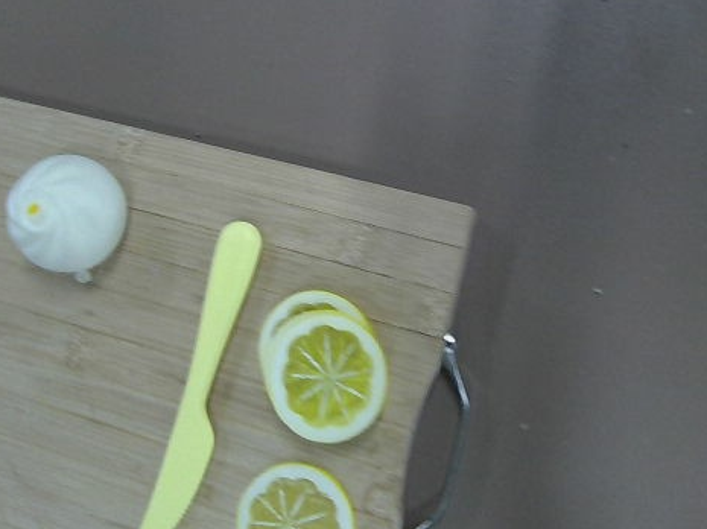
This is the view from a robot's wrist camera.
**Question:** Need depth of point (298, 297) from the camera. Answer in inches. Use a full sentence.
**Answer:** From where the picture was taken, point (298, 297) is about 13.7 inches away.

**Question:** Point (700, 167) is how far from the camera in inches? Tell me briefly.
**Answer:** Judging by eye, point (700, 167) is 12.7 inches from the camera.

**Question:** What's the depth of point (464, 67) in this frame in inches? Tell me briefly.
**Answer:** The depth at point (464, 67) is 13.8 inches.

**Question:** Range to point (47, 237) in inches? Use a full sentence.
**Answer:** The estimated depth of point (47, 237) from the camera is 13.9 inches.

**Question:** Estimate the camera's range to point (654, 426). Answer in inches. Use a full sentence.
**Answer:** From the viewpoint of this photo, point (654, 426) is 12.9 inches away.

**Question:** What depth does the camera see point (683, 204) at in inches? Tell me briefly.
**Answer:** Along the camera's viewing axis, point (683, 204) is 12.8 inches out.

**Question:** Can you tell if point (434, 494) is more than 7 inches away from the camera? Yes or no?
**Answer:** yes

